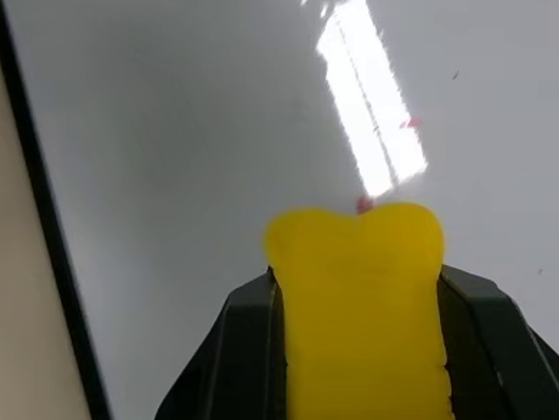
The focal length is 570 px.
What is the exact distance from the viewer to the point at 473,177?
0.125 meters

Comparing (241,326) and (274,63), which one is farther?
(274,63)

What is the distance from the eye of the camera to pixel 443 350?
3.25 inches

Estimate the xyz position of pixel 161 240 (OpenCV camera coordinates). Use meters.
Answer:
(-0.025, 0.007, 0.122)

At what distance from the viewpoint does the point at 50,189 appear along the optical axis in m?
0.127

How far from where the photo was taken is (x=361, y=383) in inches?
3.14

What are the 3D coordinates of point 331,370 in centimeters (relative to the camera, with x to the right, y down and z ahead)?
(0.8, 2.3, 8.0)

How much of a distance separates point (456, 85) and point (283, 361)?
0.082 metres

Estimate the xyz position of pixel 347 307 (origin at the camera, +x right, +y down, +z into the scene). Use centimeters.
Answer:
(1.1, 1.5, 8.7)

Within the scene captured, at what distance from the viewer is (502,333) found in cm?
7.2

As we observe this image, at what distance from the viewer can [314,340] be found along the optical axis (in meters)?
0.083

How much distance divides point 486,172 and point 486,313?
57mm

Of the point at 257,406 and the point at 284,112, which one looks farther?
the point at 284,112

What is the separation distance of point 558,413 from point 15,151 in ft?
0.414

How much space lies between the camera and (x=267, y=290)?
8.8cm

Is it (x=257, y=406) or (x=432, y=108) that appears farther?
(x=432, y=108)

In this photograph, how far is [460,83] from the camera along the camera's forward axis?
0.425 ft

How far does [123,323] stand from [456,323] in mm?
71

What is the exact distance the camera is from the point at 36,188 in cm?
13.0

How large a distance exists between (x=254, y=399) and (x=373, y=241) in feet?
0.127

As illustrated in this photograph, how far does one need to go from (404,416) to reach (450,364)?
0.033ft
